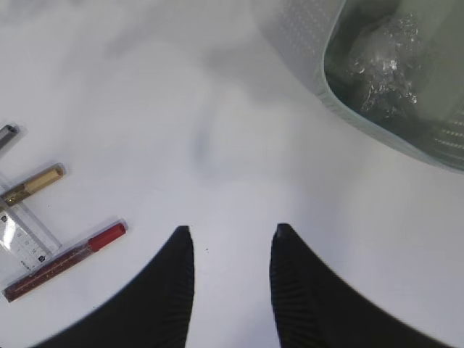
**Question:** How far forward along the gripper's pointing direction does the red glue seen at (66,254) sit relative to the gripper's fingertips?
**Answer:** 17.5 centimeters

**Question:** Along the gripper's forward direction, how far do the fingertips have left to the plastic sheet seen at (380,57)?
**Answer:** 19.6 centimeters

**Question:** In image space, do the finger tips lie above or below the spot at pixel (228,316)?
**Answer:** above

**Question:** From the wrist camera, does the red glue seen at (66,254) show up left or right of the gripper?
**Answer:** left

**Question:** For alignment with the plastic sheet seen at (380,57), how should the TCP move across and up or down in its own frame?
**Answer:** right by 12.7 centimeters / up by 2.9 centimeters

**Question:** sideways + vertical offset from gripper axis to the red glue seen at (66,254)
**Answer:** left by 15.1 centimeters / down by 14.7 centimeters

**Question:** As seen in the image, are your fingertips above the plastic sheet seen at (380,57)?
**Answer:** no

